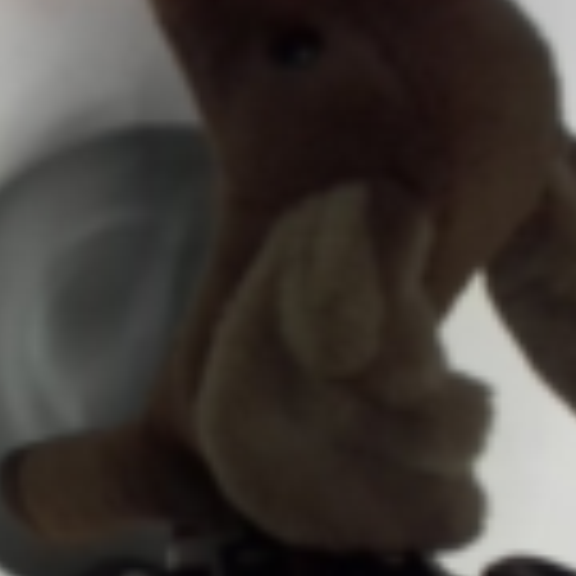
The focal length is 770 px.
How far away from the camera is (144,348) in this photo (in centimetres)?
29.3

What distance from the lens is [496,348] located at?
0.356 metres

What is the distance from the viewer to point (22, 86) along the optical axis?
0.292 meters

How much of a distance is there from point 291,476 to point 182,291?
7.17 inches

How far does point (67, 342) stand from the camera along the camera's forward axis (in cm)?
28.3

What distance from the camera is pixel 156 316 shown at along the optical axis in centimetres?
29.2

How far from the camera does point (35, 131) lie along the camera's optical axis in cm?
29.5

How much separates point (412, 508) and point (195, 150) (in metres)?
0.184

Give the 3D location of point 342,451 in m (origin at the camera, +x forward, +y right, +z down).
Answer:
(0.117, 0.008, 0.025)

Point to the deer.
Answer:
(355,291)

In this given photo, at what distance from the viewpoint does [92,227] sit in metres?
0.276

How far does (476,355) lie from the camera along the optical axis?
0.353 m

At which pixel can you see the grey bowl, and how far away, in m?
(35, 336), 0.277 m

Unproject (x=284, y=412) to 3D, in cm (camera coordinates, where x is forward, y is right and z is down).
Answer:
(11.7, -0.1, 1.9)

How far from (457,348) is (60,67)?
7.83 inches
